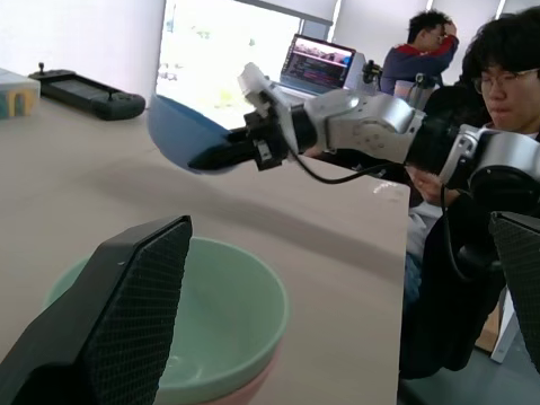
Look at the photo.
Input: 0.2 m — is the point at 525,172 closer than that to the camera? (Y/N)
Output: N
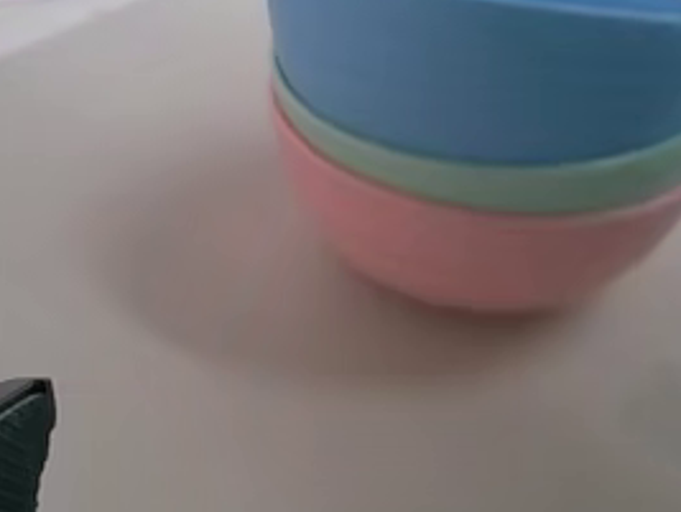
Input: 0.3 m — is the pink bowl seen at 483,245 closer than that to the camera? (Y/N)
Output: Y
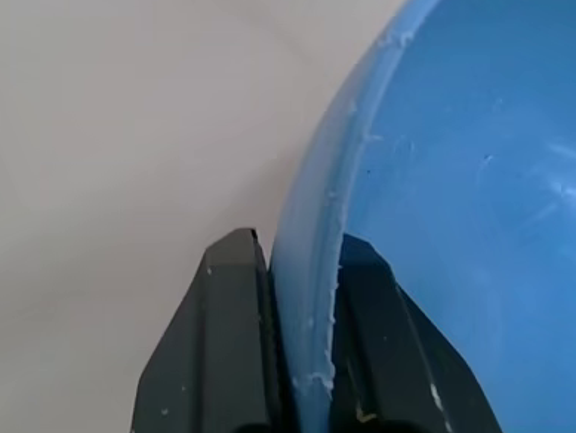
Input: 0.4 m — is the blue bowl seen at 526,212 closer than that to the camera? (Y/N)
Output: Y
